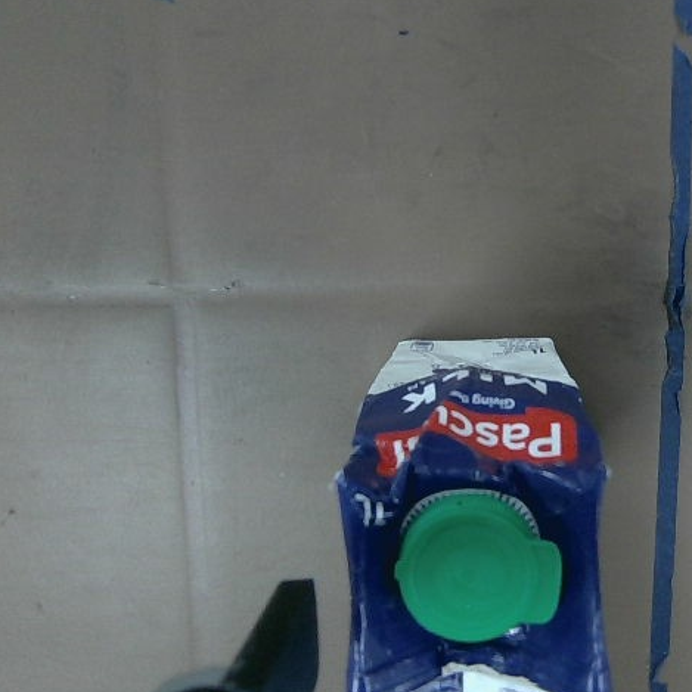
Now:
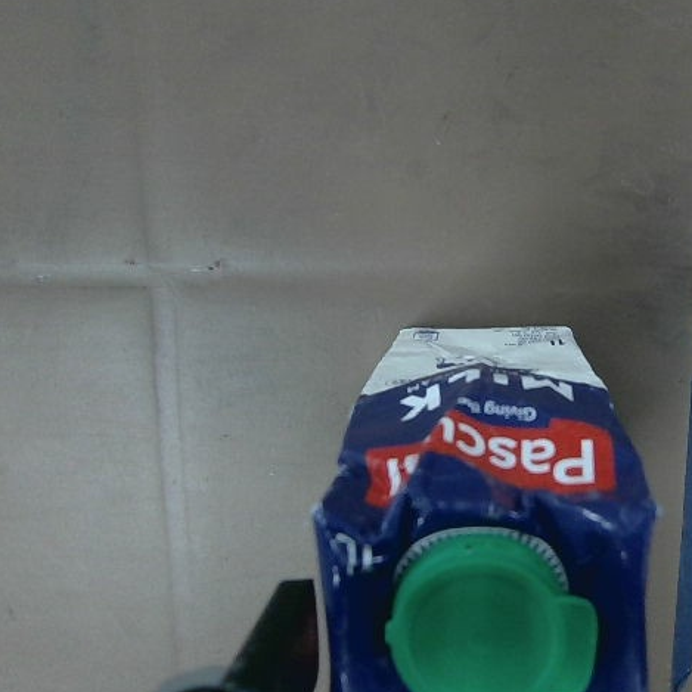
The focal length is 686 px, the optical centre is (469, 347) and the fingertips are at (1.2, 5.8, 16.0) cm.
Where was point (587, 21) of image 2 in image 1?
[563, 68]
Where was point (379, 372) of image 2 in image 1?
[382, 377]
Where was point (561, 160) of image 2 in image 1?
[541, 189]
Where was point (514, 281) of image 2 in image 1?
[500, 297]
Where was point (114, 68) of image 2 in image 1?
[141, 111]
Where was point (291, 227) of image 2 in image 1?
[300, 251]
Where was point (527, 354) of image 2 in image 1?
[512, 361]
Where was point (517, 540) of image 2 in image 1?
[498, 499]
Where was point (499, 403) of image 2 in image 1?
[484, 395]
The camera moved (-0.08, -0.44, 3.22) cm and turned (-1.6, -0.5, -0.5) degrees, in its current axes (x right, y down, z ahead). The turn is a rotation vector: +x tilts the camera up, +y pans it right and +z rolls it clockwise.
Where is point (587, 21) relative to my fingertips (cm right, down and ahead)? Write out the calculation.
Same point in image 1: (563, 68)
Lens distortion: small
Corrected for the turn = (563, 68) rotated by (1.6, 0.5, 0.5) degrees = (573, 46)
Disparity in y = 46 - 21 = 25 px
Pixels from centre = 46 - 347 = -301 px
Depth = (focal length × move down - pixels from centre × move ahead) / disparity = (686 × (-0.44) - (-301) × 3.22) / 25 = (-301.84 - (-969.22)) / 25 = 667.38 / 25 = 26.7 cm
Right of the camera = (x - centre x) × depth / focal length = (587 - 469) × 26.7 / 686 = 4.6 cm
Down from the camera = (y - centre y) × depth / focal length = (21 - 347) × 26.7 / 686 = -12.7 cm
From the fingertips = (right, down, depth) - fingertips = (4.6, -12.7, 26.7) - (1.2, 5.8, 16.0) = (3.4, -18.5, 10.7) cm
Between the fingers? no
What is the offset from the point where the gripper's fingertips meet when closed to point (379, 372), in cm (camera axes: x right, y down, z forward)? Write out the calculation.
Same point in image 1: (382, 377)
Lens distortion: small
Corrected for the turn = (382, 377) rotated by (1.6, 0.5, 0.5) degrees = (388, 357)
Disparity in y = 357 - 372 = -15 px
Pixels from centre = 357 - 347 = 10 px
Depth = (focal length × move down - pixels from centre × move ahead) / disparity = (686 × (-0.44) - 10 × 3.22) / (-15) = (-301.84 - 32.2) / (-15) = -334.04 / (-15) = 22.3 cm
Right of the camera = (x - centre x) × depth / focal length = (379 - 469) × 22.3 / 686 = -2.9 cm
Down from the camera = (y - centre y) × depth / focal length = (372 - 347) × 22.3 / 686 = 0.8 cm
From the fingertips = (right, down, depth) - fingertips = (-2.9, 0.8, 22.3) - (1.2, 5.8, 16.0) = (-4.1, -5.0, 6.3) cm
Between the fingers? no
